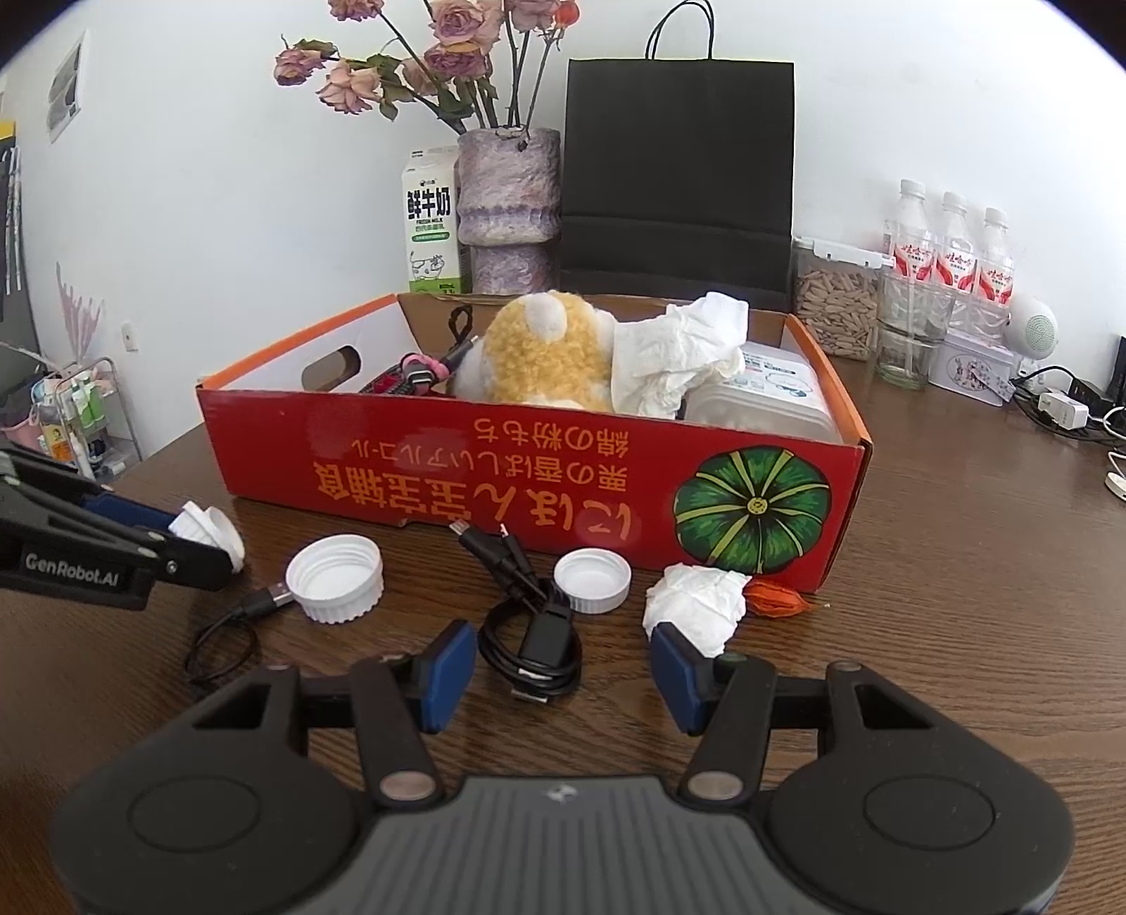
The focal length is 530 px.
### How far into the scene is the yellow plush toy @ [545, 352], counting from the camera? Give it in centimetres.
21.5 cm

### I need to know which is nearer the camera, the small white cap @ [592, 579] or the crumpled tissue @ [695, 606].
the crumpled tissue

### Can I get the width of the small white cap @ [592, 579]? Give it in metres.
0.030 m

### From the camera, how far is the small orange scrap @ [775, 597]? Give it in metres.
0.190 m

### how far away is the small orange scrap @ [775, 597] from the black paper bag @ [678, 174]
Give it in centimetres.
47.9 cm

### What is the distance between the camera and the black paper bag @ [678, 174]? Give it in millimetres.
466 mm

